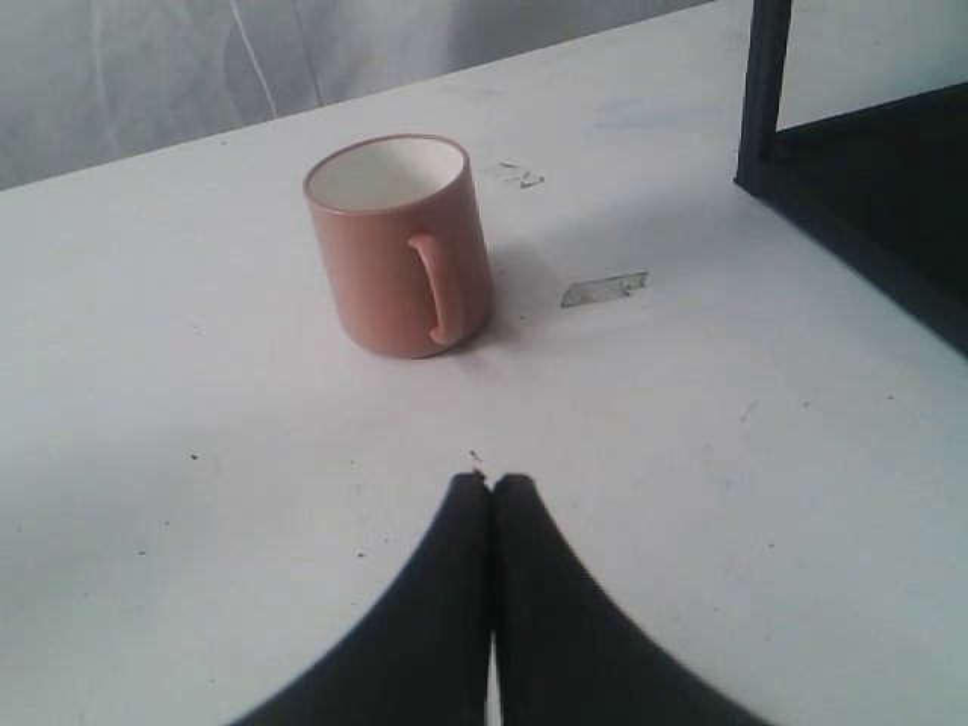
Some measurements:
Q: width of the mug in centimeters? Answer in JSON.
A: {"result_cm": 7.9}
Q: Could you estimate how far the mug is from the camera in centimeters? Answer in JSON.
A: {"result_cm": 33.5}
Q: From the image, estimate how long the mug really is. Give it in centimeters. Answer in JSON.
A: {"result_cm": 11.8}
